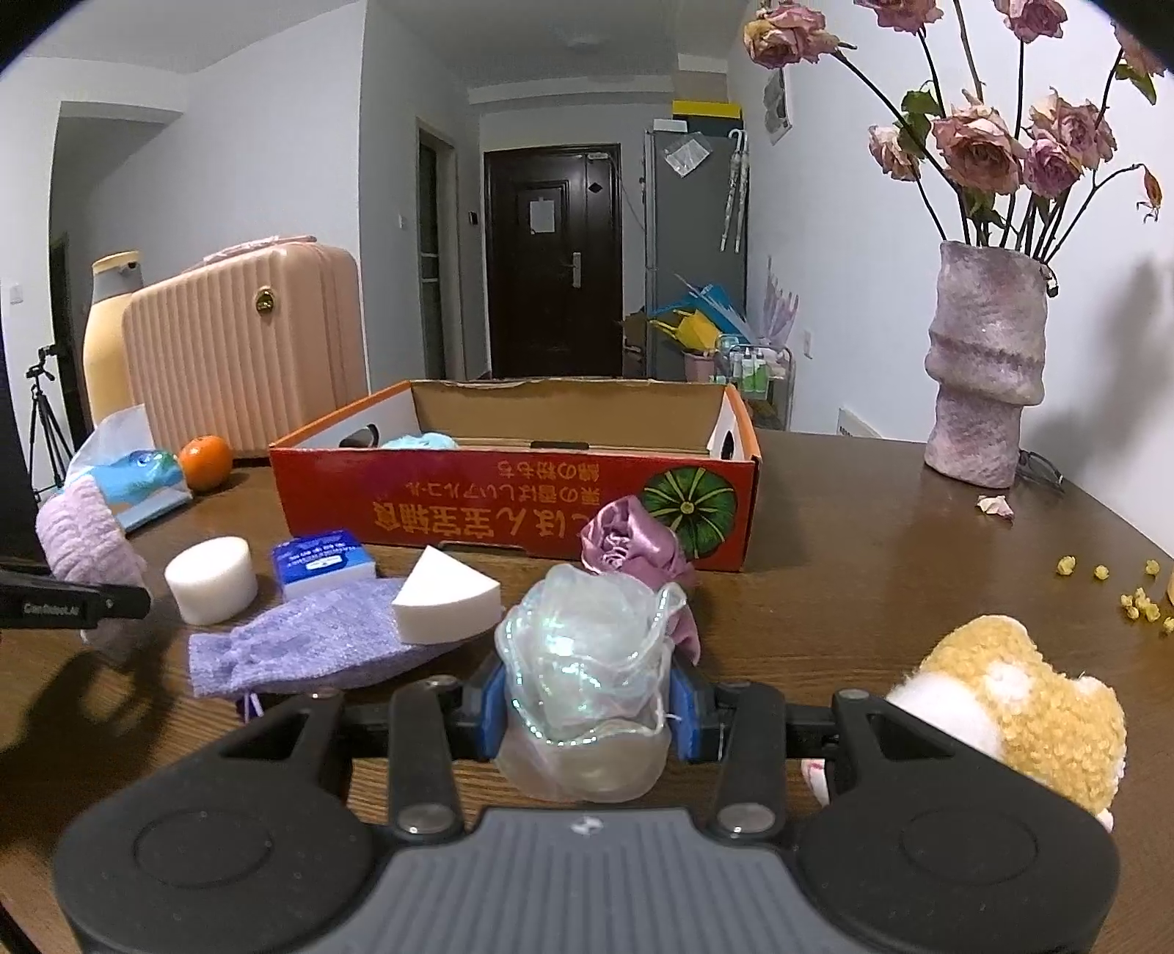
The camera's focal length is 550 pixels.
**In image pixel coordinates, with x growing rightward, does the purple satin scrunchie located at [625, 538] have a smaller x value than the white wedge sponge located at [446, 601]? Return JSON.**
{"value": "no"}

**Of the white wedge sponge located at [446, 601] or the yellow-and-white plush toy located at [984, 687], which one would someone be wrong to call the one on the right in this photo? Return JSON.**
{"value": "the white wedge sponge"}

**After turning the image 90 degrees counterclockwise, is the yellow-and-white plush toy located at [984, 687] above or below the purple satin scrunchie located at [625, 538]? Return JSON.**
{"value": "above"}

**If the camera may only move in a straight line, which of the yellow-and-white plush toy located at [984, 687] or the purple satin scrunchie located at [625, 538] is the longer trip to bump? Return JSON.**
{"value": "the purple satin scrunchie"}

